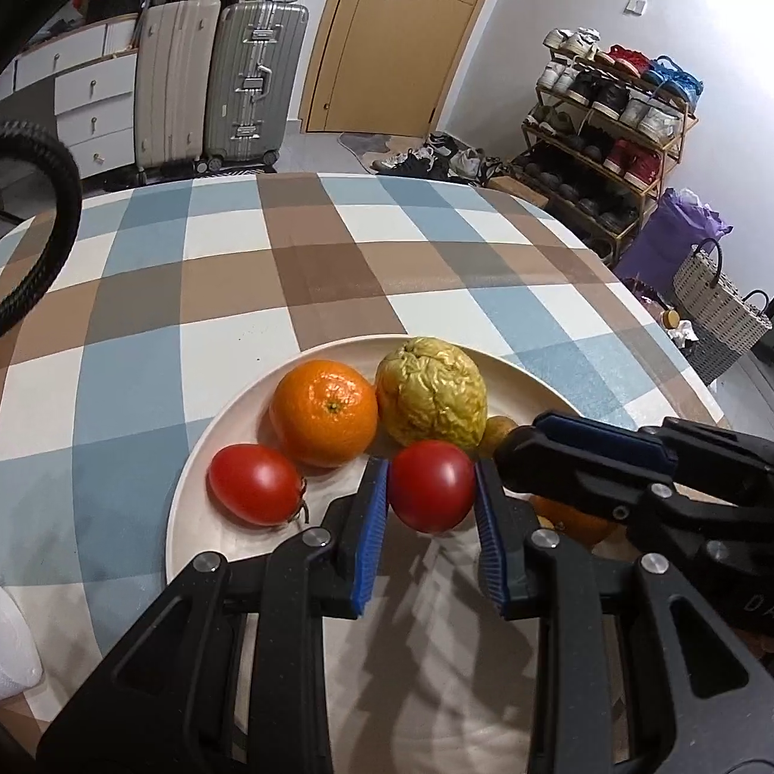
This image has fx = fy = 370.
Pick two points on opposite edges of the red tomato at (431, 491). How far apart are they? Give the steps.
Actual size ≈ 3.2 cm
Edge pixels: (431, 440), (431, 534)
Size in pixels = 534 - 440 = 94 px
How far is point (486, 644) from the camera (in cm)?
13.2
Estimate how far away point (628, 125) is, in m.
1.14
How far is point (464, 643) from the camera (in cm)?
13.0
